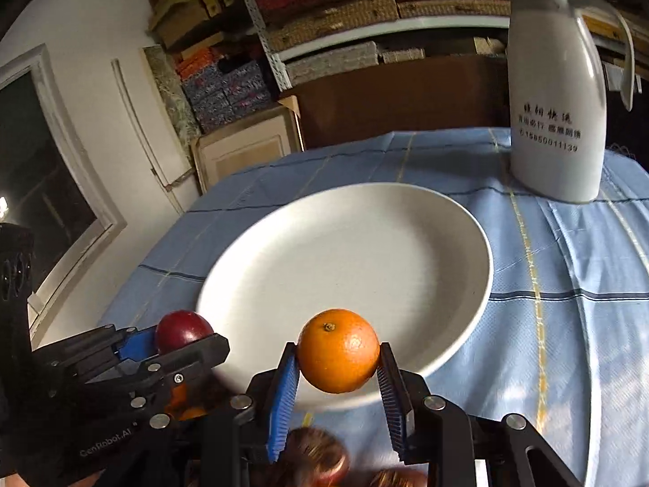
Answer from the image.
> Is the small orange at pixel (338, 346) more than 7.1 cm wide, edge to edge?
No
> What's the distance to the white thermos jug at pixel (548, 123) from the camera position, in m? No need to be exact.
About 0.20 m
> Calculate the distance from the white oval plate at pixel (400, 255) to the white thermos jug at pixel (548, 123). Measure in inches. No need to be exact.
About 9 in
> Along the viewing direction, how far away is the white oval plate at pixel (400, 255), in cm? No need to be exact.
About 25 cm
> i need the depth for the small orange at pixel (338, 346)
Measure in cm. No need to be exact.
About 10 cm
